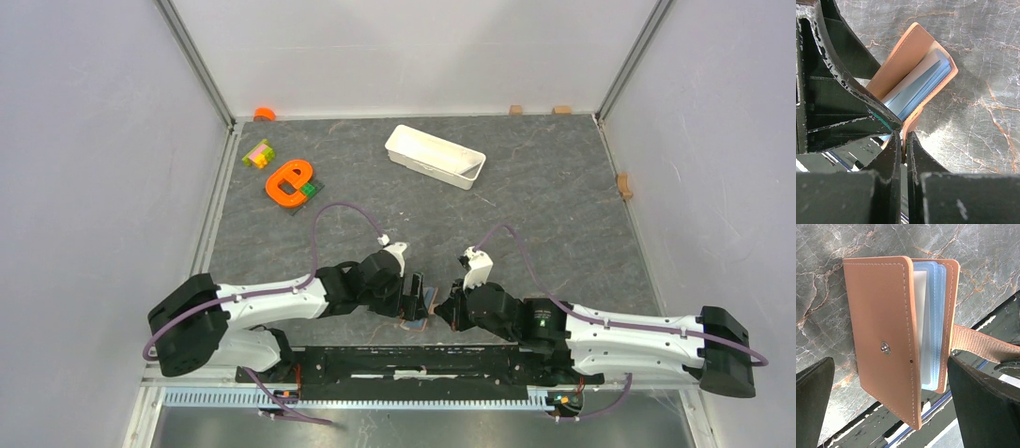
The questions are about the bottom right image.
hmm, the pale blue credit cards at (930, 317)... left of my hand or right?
I'm going with right.
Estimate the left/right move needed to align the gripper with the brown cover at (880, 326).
For the brown cover at (880, 326): 0.2 in to the left.
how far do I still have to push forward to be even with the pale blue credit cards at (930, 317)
Approx. 0.4 in.
